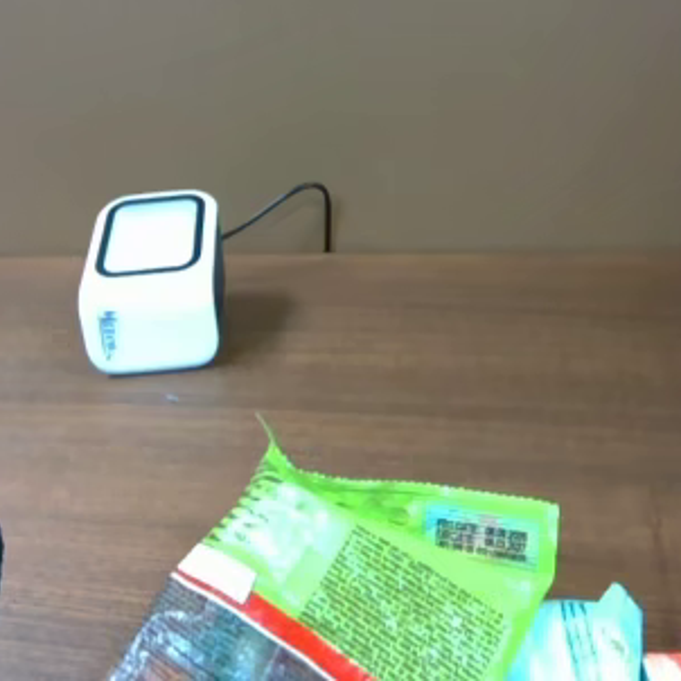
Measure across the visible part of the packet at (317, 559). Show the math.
Physical size ≈ 13.2 cm
Endpoints: (183, 559), (553, 559)
Apparent size = 553 - 183 = 370 px
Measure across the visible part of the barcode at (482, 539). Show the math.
Physical size ≈ 3.0 cm
Endpoints: (436, 532), (525, 547)
Apparent size = sqrt((525 - 436)^2 + (547 - 532)^2) = 90 px
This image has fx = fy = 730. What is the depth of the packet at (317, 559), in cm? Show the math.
Depth = focal length * physical size / apparent size = 730 * 13.2 / 370 = 26.0 cm
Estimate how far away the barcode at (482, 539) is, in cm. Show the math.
Depth = focal length * physical size / apparent size = 730 * 3.0 / 90 = 24.3 cm
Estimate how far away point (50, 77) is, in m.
0.62
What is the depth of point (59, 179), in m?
0.66
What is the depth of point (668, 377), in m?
0.44
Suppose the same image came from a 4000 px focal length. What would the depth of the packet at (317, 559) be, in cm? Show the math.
Depth = focal length * physical size / apparent size = 4000 * 13.2 / 370 = 142.7 cm
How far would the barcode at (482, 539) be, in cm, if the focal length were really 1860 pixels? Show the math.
Depth = focal length * physical size / apparent size = 1860 * 3.0 / 90 = 62.0 cm
